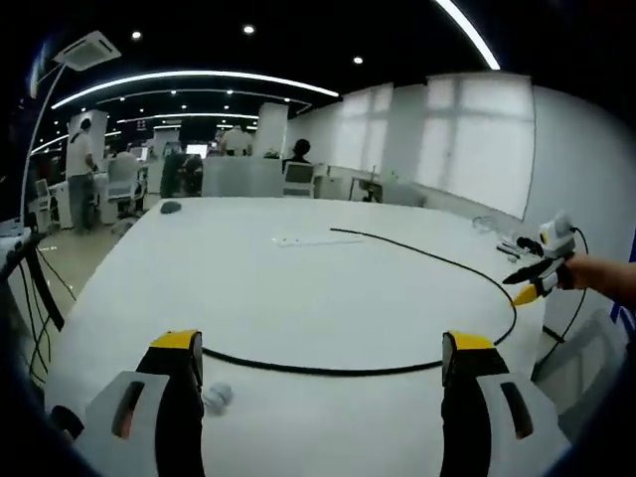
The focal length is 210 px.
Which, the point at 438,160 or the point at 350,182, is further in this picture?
the point at 350,182

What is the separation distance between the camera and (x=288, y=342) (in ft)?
0.818

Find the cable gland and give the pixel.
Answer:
(216, 396)

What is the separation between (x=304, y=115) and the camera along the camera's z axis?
5757 millimetres

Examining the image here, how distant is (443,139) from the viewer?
2347 millimetres

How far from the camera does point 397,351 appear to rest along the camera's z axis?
9.78 inches

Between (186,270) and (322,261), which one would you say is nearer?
(186,270)

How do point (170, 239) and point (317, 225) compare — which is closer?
point (170, 239)

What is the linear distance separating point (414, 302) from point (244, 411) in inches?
13.36

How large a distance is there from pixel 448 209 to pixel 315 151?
163.40 inches

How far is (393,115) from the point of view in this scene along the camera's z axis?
3.069 m

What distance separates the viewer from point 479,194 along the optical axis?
203.4 cm

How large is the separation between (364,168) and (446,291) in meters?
3.927

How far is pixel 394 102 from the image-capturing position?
9.776ft

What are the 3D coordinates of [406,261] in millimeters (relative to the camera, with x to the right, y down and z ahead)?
(238, 57, 545)

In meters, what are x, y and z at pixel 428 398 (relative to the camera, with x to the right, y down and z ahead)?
(0.126, 0.184, 0.169)

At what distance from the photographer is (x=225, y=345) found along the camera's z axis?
22.3 centimetres

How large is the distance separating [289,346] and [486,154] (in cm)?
287.6
